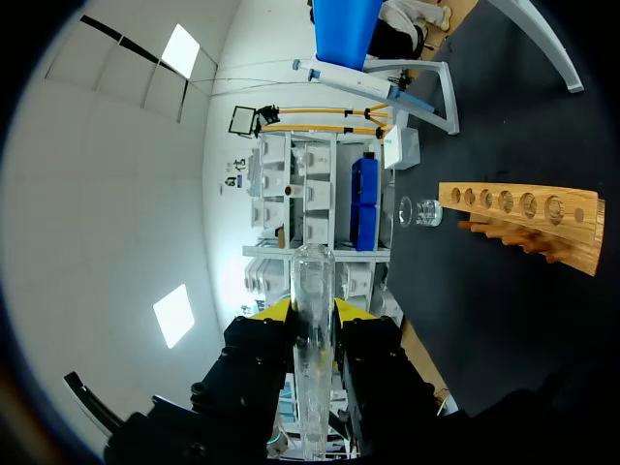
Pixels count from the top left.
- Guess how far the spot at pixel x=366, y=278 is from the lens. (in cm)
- 186.3 centimeters
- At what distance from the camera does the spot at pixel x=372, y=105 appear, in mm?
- 2104 millimeters
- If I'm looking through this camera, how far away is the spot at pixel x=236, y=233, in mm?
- 2506 millimeters
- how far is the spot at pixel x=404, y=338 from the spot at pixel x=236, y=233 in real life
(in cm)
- 244.9 centimeters
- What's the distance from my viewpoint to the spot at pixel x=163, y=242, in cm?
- 172.0 centimeters
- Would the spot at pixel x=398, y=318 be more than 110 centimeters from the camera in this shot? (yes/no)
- yes
